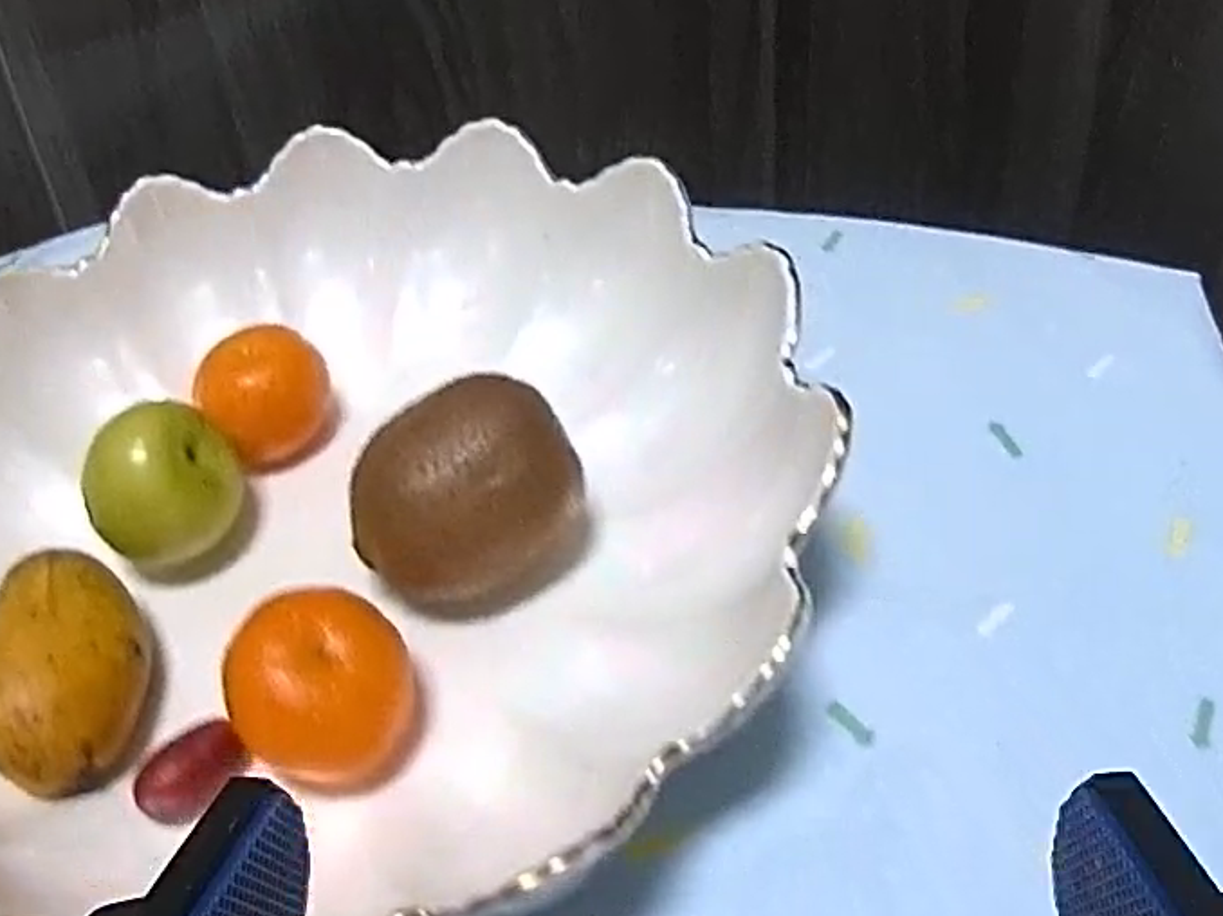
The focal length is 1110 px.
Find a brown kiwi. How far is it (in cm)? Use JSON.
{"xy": [466, 489], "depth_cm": 27.2}
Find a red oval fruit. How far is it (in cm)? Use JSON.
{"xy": [175, 783], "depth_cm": 24.7}
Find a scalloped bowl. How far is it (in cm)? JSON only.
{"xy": [457, 262], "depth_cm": 36.0}
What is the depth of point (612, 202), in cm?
33.9
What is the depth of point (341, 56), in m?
0.546
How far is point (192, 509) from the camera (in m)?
0.290
